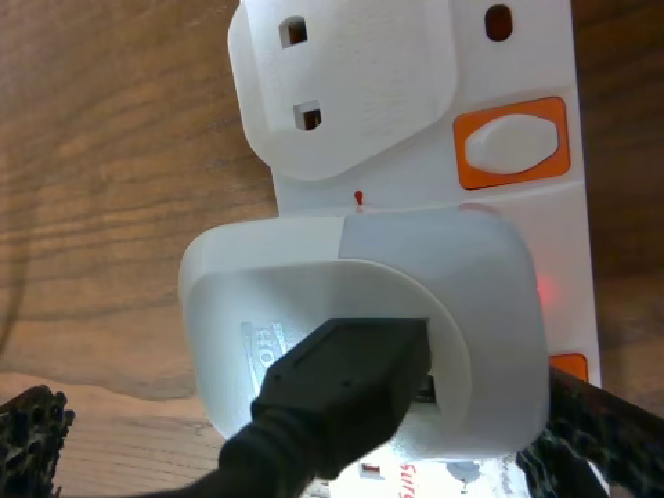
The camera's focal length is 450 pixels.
For the fingers to line up with the white plug block seen at x=292, y=293, the hand should shift 0.5 cm right.
